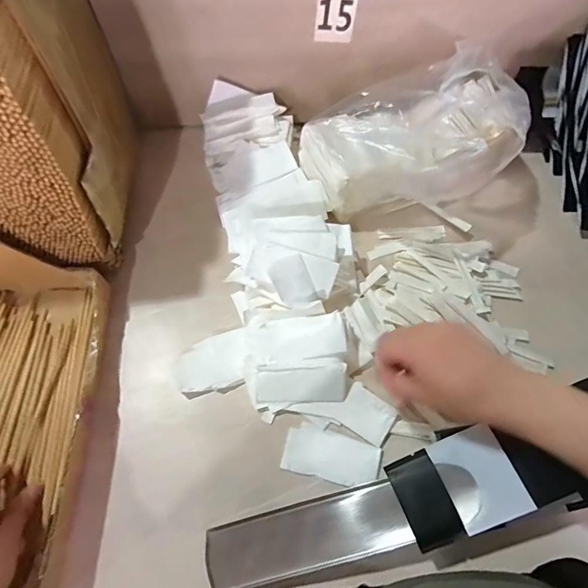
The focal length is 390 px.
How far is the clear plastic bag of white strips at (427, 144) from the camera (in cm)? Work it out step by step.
Endpoints: (322, 185), (525, 92)
True size ≈ 29.5 cm
Apparent size = √((525 − 322)² + (185 − 92)²) = 223 px
Depth = focal length × true size ÷ apparent size = 390 × 29.5 ÷ 223 = 51.6 cm
